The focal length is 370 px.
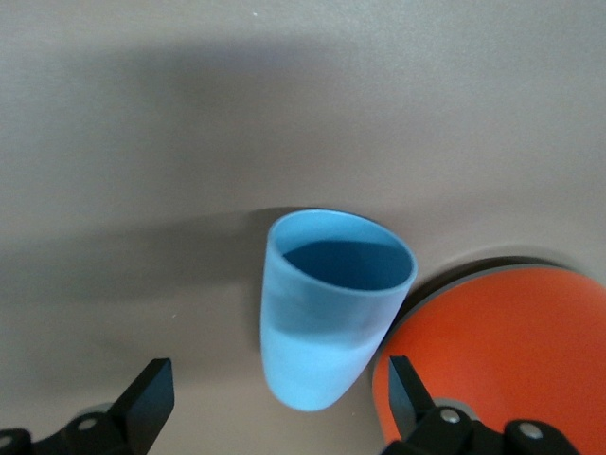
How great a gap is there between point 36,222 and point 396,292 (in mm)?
203

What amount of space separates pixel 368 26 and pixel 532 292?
0.169m

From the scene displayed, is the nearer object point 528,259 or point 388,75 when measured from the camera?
point 388,75

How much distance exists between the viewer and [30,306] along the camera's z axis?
23.4cm

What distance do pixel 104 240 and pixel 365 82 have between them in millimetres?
173

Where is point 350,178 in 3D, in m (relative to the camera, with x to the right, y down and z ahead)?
(0.026, -0.028, 0.207)

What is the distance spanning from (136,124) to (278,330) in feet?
0.422

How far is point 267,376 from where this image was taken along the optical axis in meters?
0.220

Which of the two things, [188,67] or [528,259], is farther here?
[528,259]

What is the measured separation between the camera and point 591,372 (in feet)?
0.528

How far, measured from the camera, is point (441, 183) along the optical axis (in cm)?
21.0

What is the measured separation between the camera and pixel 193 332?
0.823 feet

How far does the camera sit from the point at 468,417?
0.339 ft

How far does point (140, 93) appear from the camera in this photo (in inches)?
7.13

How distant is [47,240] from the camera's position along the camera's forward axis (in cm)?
21.4

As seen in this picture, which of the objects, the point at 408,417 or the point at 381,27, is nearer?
the point at 408,417

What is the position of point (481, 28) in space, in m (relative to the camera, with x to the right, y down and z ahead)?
(0.084, -0.096, 0.174)

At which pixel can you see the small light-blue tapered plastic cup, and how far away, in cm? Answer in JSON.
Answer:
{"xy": [327, 307], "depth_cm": 16.7}
